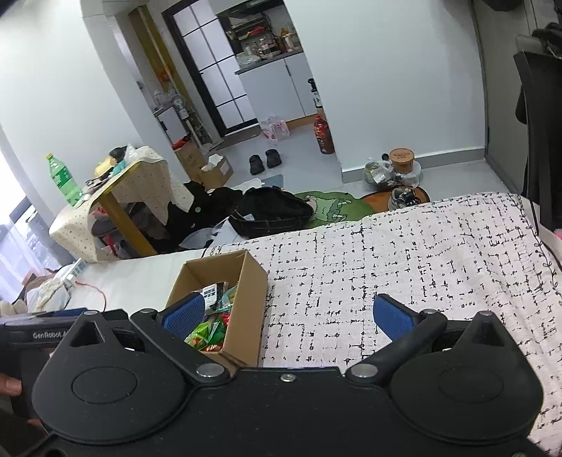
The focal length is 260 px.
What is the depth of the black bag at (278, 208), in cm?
128.0
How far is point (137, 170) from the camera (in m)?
1.13
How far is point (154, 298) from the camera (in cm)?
60.0
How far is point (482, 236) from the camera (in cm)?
37.7
